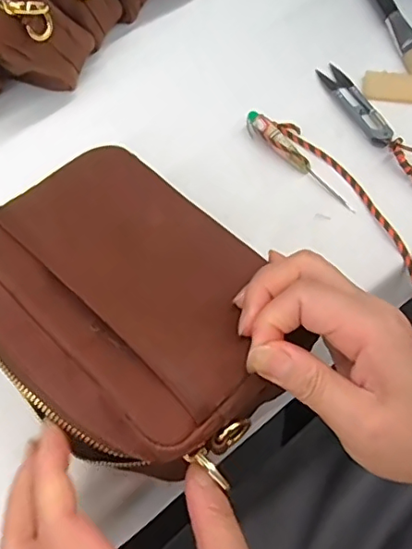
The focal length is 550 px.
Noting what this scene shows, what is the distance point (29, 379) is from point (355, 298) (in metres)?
0.155

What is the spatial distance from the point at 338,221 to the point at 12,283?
21.9 cm

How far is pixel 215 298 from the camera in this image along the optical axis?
279 mm

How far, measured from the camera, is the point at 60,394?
0.839 ft

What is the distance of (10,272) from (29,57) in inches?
8.21

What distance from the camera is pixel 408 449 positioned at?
232 millimetres

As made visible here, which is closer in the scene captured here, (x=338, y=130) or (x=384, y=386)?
(x=384, y=386)

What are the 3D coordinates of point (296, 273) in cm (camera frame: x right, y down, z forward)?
(4.4, -0.1, 26.1)

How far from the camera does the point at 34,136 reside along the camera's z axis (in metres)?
0.465

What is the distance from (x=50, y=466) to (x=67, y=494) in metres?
0.015

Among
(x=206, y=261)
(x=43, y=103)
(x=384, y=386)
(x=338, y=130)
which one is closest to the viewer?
(x=384, y=386)

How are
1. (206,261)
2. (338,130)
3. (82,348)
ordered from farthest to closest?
(338,130), (206,261), (82,348)

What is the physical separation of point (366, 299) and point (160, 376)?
0.101 metres

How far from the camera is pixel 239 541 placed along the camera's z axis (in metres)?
0.246

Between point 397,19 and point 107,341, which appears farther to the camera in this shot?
point 397,19

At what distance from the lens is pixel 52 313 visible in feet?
0.907

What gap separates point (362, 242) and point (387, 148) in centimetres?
8.3

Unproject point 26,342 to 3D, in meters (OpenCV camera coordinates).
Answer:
(-0.085, 0.032, 0.270)

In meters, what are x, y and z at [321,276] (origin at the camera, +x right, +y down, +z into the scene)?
(0.056, 0.001, 0.259)

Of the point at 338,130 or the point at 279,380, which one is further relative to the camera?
the point at 338,130

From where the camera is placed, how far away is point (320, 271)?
0.261m

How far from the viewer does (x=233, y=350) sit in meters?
0.262

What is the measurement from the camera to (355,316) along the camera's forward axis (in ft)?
0.793
